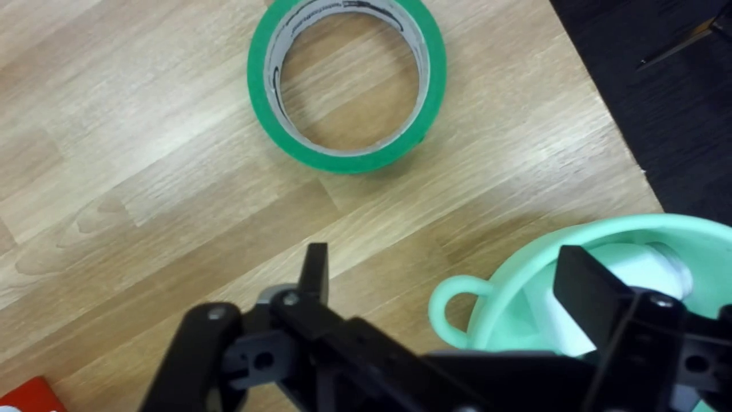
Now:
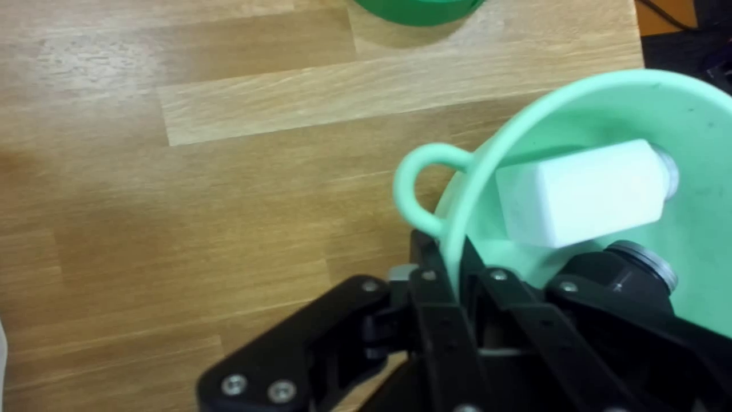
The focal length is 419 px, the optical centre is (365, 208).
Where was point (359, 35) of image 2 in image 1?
[336, 195]
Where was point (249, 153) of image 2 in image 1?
hidden
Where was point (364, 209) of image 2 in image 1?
[389, 332]
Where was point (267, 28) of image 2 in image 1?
[264, 220]
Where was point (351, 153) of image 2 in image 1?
[364, 292]
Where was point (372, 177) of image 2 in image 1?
[387, 305]
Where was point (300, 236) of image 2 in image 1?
hidden
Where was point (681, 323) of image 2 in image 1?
on the gripper
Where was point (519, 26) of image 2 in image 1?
[471, 128]
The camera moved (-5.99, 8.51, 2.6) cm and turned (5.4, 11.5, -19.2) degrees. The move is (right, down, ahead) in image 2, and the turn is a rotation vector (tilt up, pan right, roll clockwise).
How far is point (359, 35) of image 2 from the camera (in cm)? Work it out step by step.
Same point in image 1: (336, 195)
Lens distortion: small
With the camera's turn undone = (336, 195) rotated by (-5.4, -11.5, 19.2) degrees = (250, 211)
Shift in y = 211 - 35 = 176 px
Pixels from centre = 211 - 208 = 3 px
Depth = (focal length · move down - pixels from centre · move ahead) / shift = (419 · 8.51 - 3 · 2.6) / 176 = (3565.69 - 7.8) / 176 = 3557.89 / 176 = 20.2 cm
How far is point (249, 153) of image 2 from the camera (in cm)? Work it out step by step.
Same point in image 1: hidden, so can't triangulate
Estimated depth ≈ 19.4 cm
